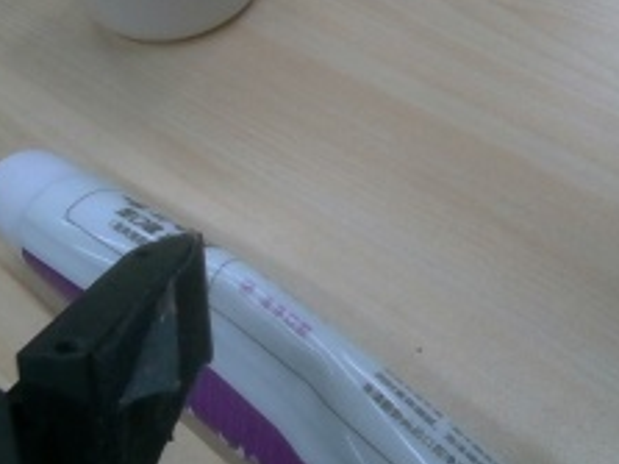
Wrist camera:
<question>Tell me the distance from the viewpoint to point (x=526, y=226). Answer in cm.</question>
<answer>About 16.8 cm from the camera.</answer>
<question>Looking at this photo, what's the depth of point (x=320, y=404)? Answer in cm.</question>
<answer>The depth is 11.9 cm.</answer>
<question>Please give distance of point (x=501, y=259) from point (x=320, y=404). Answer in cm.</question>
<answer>Straight line: 7.2 cm.</answer>
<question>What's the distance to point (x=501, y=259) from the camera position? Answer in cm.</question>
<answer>Estimated at 16.4 cm.</answer>
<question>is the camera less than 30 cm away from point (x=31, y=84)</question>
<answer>yes</answer>
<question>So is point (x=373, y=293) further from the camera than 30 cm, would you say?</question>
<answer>no</answer>
